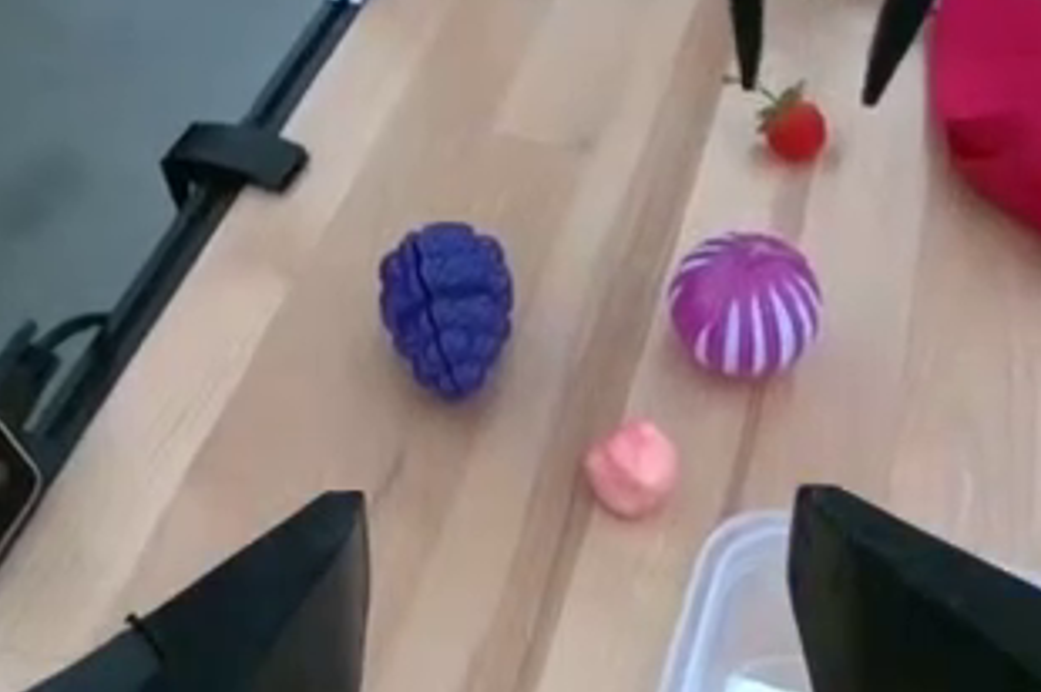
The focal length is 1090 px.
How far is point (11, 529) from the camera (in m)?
0.362
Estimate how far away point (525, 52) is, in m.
0.516
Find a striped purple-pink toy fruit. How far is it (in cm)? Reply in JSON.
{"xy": [747, 304], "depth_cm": 37.1}
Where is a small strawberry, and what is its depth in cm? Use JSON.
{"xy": [790, 122], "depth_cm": 45.9}
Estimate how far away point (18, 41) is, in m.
1.865
